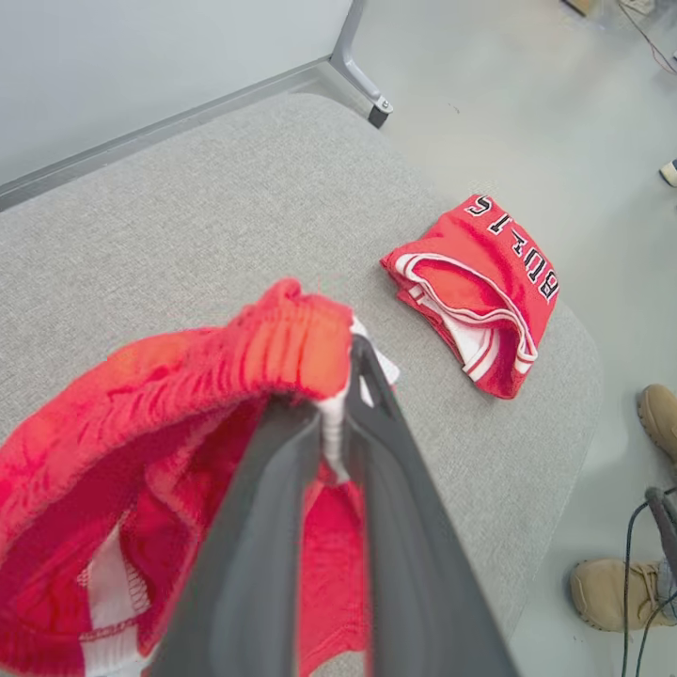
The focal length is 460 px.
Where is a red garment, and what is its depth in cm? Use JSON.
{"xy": [474, 275], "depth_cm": 43.0}
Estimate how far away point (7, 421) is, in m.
0.269
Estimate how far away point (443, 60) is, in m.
1.554
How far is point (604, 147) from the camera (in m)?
1.661
